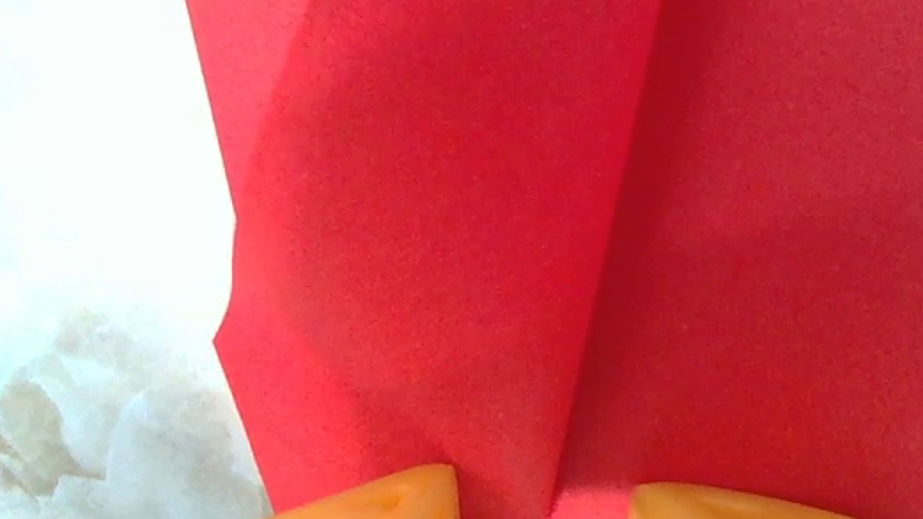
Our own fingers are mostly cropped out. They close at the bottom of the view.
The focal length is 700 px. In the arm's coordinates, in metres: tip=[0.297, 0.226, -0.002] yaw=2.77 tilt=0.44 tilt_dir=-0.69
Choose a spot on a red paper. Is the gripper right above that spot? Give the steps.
Red paper: pixel (429, 22)
Going straight down, the gripper lands at: (563, 497)
Gap right in the image ≈ -0.015 m
Gap up in the image ≈ 0.061 m
Image right, in the arm's axes = (cos(yaw), sin(yaw)) = (cos(2.77), sin(2.77)) = (-0.932, 0.363)
Image up, in the arm's axes = (-sin(yaw), cos(yaw)) = (-0.363, -0.932)
Move = gap right × image right + gap up × image up = -0.015 × (-0.932, 0.363) + 0.061 × (-0.363, -0.932) = (-0.008, -0.062) m
Goal = tip + move = (0.297, 0.226) + (-0.008, -0.062) = (0.289, 0.164) m
Length of the move = √((-0.008)² + (-0.062)²) = 0.063 m
Lined up (within 0.02 m)? 0.063 ≥ 0.02, so no
